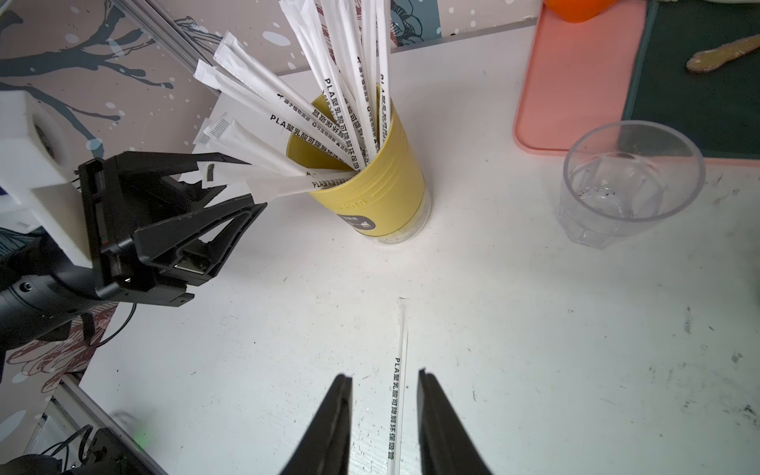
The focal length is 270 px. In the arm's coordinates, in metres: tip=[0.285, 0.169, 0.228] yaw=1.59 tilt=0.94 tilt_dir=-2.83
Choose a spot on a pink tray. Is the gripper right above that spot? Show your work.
Pink tray: at (576, 82)
Going straight down, the gripper lands at: (459, 372)
Error right in the image ≈ 0.180 m
Error up in the image ≈ 0.310 m
Image right, in the arm's axes = (cos(yaw), sin(yaw)) = (cos(1.59), sin(1.59)) = (-0.019, 1.000)
Image up, in the arm's axes = (-sin(yaw), cos(yaw)) = (-1.000, -0.019)
Move = error right × image right + error up × image up = 0.180 × (-0.019, 1.000) + 0.310 × (-1.000, -0.019) = (-0.313, 0.174) m
Target = tip + move = (0.285, 0.169) + (-0.313, 0.174) = (-0.028, 0.343) m
Distance to move = √((-0.313)² + 0.174²) = 0.358 m
Lined up (within 0.02 m)? 0.358 ≥ 0.02, so no
